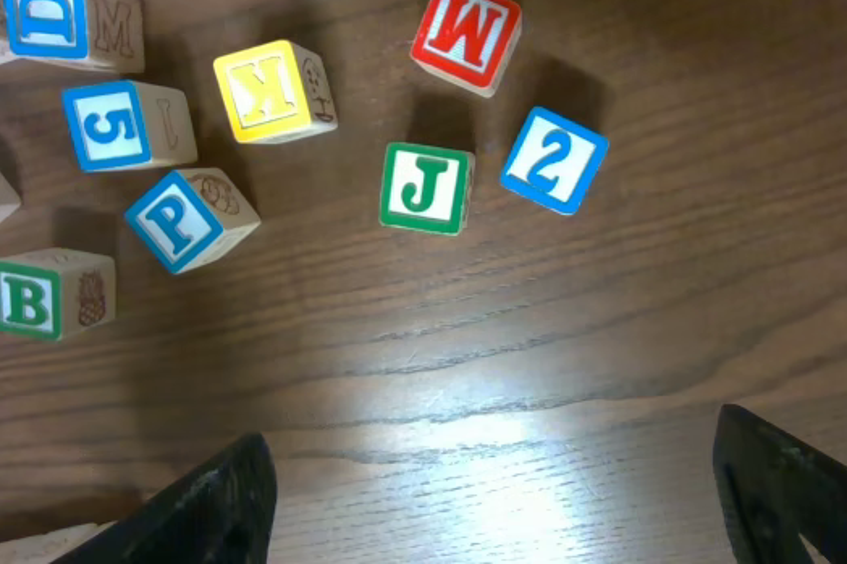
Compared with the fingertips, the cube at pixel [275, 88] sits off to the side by 7 cm left.
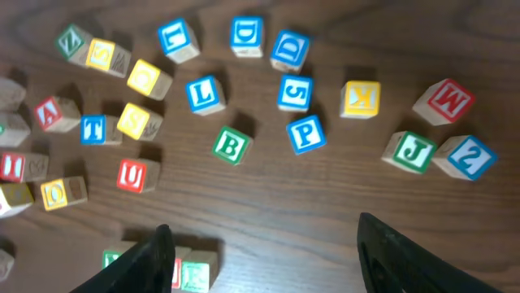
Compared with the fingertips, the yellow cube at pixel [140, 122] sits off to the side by 13 cm left.
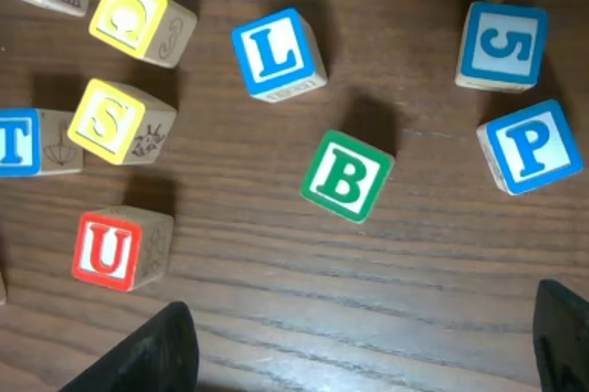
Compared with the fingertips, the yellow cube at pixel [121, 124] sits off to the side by 10 cm left.
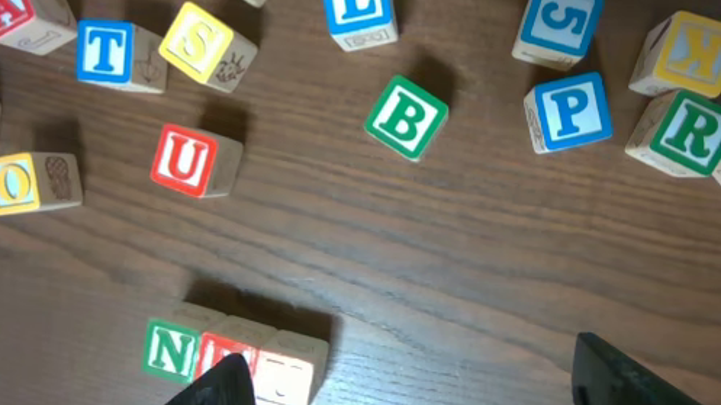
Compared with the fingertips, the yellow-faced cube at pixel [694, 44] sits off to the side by 13 cm right.
